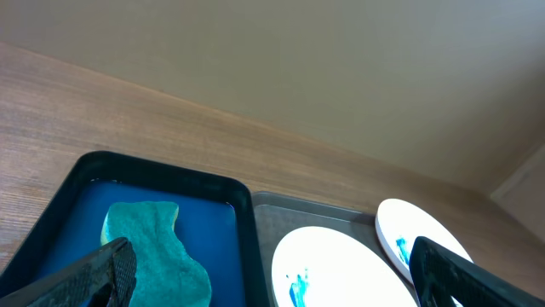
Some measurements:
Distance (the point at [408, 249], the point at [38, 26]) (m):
0.719
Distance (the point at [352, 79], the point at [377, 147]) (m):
0.222
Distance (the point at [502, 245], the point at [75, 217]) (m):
0.838
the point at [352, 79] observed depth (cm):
62.5
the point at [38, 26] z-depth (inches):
18.4
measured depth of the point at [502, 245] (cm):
64.3
